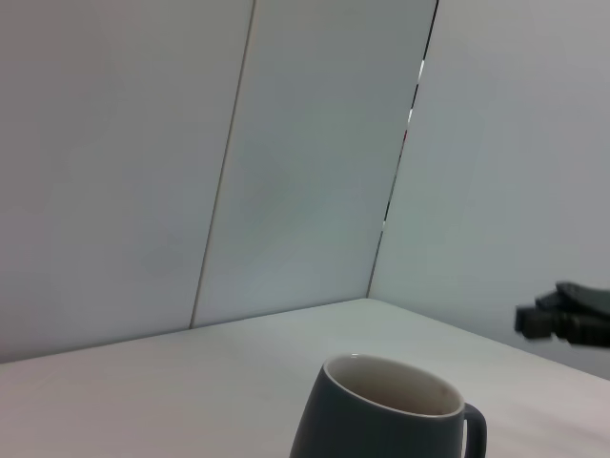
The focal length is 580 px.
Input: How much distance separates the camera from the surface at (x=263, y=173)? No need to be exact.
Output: Looks like 67 centimeters.
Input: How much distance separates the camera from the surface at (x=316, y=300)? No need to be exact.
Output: Looks like 85 centimeters.
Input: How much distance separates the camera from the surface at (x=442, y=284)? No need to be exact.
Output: Looks like 96 centimeters.
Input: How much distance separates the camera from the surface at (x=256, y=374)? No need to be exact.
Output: Looks like 55 centimeters.
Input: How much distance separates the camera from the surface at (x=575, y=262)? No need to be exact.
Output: Looks like 86 centimeters.
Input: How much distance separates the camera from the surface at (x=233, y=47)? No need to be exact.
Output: Looks like 58 centimeters.
